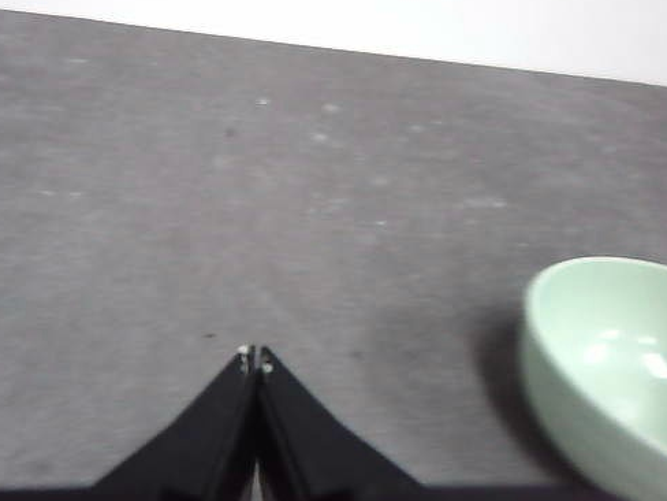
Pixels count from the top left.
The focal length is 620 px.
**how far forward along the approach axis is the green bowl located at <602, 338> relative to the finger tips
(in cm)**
15.9 centimetres along the approach axis.

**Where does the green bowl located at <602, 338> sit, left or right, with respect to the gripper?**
Right, that's it.

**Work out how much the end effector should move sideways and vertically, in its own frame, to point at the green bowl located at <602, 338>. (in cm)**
Move 17.3 centimetres to the right and 8.1 centimetres down.

